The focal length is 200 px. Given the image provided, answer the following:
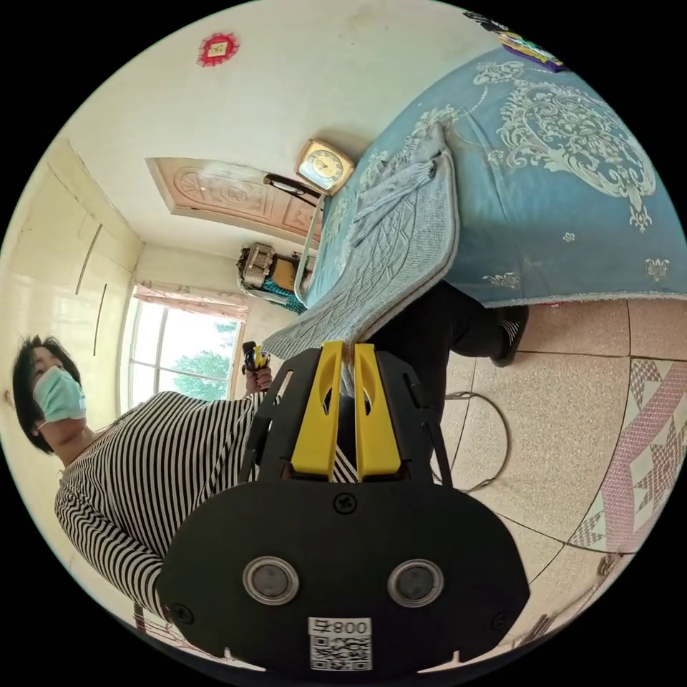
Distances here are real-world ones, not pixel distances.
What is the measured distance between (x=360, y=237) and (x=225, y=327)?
298.9 centimetres

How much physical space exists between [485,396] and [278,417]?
2.731 ft

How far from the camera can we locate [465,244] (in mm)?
312

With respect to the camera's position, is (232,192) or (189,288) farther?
(189,288)

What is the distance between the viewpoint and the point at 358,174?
0.864m

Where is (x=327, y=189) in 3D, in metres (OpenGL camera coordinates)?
(-0.125, 1.122, -1.155)

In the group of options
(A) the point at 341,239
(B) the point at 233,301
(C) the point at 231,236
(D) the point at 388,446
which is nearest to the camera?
(D) the point at 388,446

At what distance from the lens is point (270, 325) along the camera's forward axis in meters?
3.056

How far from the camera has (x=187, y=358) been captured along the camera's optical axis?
266.4cm

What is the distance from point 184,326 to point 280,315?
1.617 meters

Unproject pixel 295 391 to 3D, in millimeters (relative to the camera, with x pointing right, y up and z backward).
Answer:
(-21, -19, -85)

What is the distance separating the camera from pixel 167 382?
99.38 inches

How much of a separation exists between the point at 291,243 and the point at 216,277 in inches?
56.04

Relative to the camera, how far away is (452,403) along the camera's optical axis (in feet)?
2.575

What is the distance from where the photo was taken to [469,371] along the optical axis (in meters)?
0.740

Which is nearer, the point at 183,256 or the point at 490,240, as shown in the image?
the point at 490,240

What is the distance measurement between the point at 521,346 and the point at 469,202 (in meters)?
0.562

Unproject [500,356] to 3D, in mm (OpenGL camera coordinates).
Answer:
(531, -28, -560)

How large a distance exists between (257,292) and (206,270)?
110.0 cm

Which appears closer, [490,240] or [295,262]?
[490,240]

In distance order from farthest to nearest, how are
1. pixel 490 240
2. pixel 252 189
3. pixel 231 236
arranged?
pixel 231 236
pixel 252 189
pixel 490 240

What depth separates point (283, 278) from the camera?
2480 mm

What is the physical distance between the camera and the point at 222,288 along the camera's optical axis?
8.770ft
